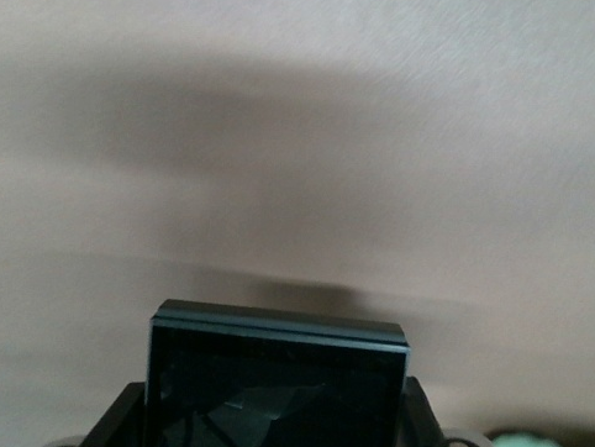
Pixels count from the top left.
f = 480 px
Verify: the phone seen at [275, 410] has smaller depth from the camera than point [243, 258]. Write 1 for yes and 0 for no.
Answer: 1
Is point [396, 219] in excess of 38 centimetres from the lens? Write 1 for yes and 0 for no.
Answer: 0
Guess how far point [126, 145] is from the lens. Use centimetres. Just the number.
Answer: 15.4
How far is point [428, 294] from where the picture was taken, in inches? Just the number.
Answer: 6.6
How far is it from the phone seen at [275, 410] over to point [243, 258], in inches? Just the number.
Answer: 2.1
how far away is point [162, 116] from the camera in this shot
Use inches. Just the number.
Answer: 5.9
